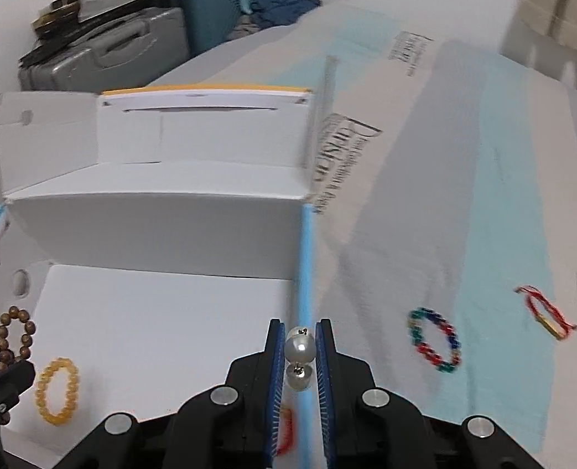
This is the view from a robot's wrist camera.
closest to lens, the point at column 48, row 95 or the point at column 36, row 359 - The point at column 36, row 359.
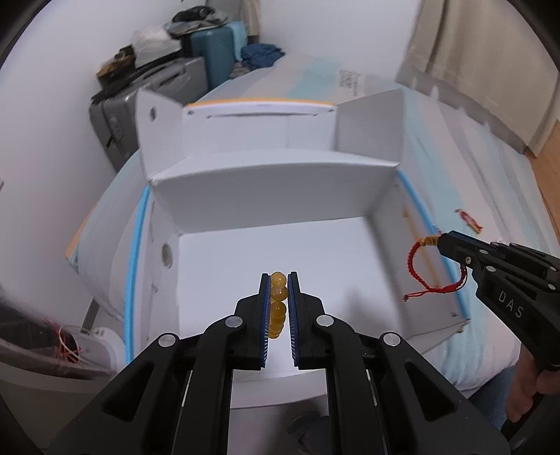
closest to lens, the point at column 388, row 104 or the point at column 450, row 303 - The point at column 450, row 303.
